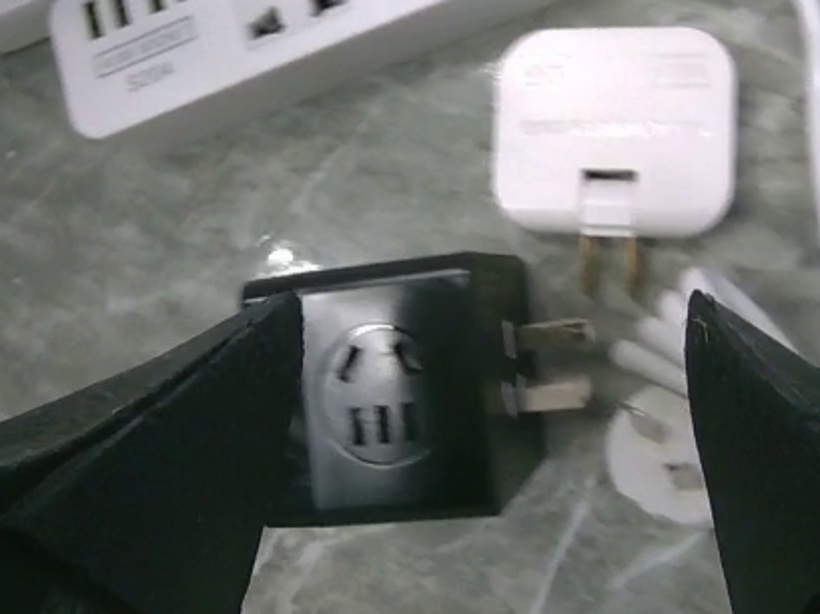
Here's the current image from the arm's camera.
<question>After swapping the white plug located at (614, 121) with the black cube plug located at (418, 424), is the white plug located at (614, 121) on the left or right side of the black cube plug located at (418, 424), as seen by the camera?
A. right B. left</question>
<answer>B.</answer>
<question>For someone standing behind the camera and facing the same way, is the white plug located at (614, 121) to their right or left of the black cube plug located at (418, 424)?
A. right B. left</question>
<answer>A.</answer>
